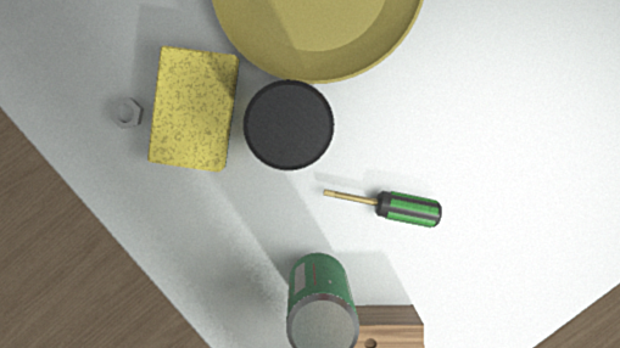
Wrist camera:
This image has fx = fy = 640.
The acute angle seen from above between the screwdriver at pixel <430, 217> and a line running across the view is 12 deg.
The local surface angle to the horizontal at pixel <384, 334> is 0 deg.
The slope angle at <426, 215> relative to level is 7 deg.
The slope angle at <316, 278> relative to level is 90 deg.
